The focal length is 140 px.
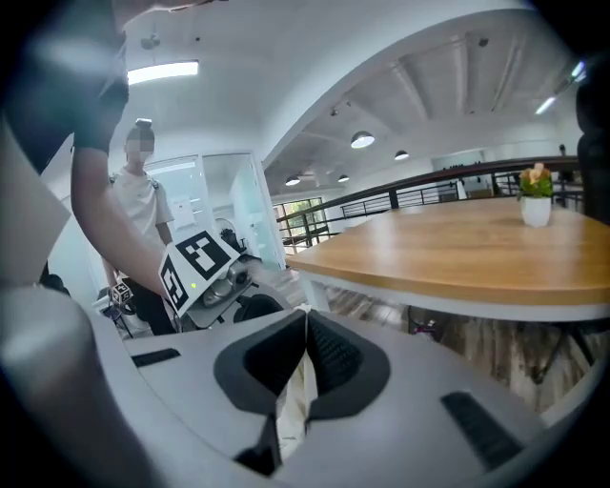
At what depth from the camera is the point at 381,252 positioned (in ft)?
1.08

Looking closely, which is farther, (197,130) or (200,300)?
(197,130)

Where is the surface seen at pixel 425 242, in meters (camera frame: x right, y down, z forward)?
(0.291, 0.003, 0.296)

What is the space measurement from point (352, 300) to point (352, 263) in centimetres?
112.7

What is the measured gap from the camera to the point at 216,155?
198.2 centimetres

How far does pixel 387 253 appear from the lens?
31.3 cm

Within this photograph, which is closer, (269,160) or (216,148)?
(216,148)

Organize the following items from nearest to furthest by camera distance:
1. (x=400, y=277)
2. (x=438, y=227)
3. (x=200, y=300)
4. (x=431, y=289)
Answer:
(x=200, y=300) → (x=431, y=289) → (x=400, y=277) → (x=438, y=227)

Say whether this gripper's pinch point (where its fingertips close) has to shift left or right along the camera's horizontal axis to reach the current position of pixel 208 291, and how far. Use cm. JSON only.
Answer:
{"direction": "left", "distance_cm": 10.4}

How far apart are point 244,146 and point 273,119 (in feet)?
2.39

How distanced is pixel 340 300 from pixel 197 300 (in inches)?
54.24

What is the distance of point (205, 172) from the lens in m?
2.04

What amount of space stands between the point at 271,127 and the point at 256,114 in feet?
2.26

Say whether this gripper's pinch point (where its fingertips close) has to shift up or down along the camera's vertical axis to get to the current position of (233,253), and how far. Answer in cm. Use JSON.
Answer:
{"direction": "up", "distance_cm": 3.7}

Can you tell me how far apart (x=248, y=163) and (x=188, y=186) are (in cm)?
114.4

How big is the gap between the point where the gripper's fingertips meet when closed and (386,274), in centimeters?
19.2

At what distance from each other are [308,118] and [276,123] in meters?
0.64

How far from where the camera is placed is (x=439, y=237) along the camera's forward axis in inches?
11.48

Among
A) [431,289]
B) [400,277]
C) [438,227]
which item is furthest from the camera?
[438,227]

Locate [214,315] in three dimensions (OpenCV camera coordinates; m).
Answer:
(-0.103, 0.083, 0.133)

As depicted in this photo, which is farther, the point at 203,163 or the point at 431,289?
the point at 203,163

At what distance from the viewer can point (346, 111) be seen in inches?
112.99

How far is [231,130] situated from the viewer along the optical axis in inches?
80.51

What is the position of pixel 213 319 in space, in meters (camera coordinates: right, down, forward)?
(-0.103, 0.086, 0.130)

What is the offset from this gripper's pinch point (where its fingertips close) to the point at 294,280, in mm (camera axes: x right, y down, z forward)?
(-193, 547, 2031)

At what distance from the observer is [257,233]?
3058 millimetres

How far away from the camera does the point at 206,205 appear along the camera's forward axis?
6.499 feet
